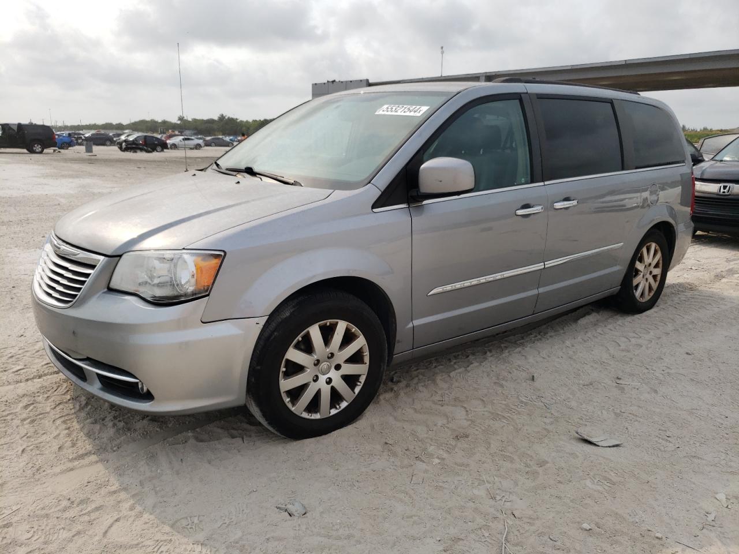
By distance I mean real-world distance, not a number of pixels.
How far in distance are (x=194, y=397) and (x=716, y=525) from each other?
2272 mm

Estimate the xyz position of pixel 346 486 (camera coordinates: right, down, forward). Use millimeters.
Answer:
(-102, 938, 2756)

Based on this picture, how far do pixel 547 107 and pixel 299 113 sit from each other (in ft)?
5.54

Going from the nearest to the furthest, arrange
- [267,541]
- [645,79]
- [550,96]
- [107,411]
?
[267,541], [107,411], [550,96], [645,79]

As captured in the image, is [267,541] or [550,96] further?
[550,96]

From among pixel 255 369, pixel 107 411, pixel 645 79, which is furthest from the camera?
pixel 645 79

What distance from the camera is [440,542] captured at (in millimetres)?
2408

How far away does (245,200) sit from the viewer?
10.3 feet

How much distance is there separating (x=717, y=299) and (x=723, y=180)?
332cm

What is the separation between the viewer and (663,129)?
522cm

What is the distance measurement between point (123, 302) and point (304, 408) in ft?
3.25

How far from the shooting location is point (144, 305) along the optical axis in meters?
2.65

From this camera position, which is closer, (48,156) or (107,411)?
(107,411)

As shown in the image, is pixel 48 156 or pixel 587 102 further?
pixel 48 156

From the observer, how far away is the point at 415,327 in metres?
3.45

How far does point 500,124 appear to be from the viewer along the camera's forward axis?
3.84m

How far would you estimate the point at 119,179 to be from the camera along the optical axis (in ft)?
58.9

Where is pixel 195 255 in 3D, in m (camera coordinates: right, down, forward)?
(-0.76, -0.09, 2.68)

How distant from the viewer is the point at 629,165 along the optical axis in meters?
4.70

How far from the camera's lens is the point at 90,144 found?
37906 millimetres

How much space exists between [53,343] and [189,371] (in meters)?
0.81

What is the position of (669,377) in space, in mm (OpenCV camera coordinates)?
(1935, 646, 3977)

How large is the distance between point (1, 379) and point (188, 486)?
1.70 meters
